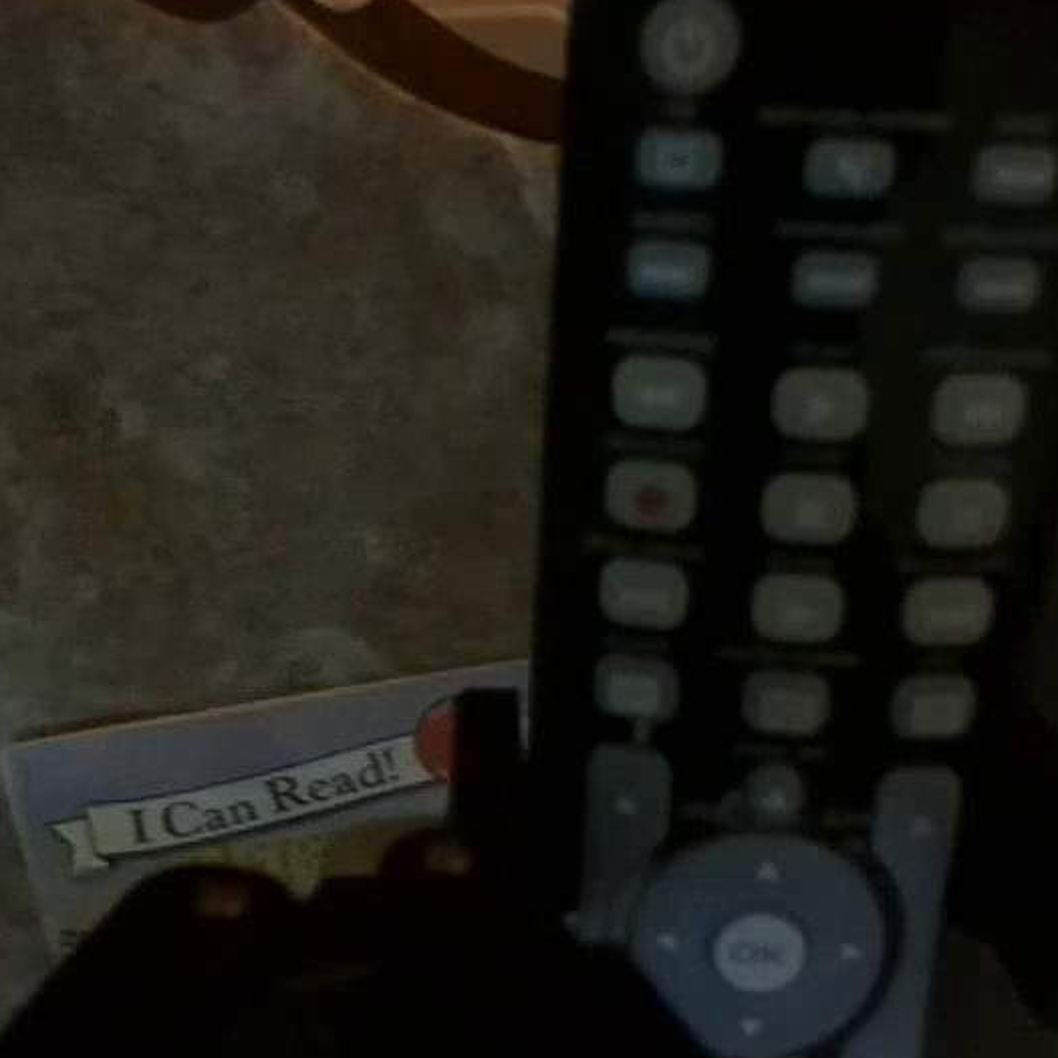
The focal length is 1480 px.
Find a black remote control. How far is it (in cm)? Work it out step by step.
Location: (853, 41)
Opposite edges: (546, 446), (1057, 484)
Apparent size = sqrt((1057 - 546)**2 + (484 - 446)**2) = 512 px
Actual size ~ 4.7 cm
Distance = focal length * actual size / apparent size = 1480 * 4.7 / 512 = 13.6 cm
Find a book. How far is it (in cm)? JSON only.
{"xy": [279, 786], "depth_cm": 38.6}
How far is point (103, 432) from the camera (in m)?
0.37
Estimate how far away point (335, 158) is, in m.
0.35
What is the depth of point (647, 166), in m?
0.13
